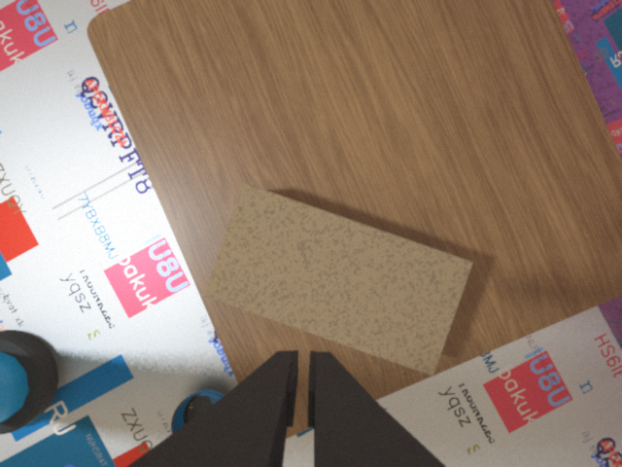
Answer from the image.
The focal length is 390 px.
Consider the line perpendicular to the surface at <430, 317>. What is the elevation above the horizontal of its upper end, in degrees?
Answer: 90
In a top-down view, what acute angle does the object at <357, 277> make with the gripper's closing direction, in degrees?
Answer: 18
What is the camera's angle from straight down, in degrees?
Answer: 1
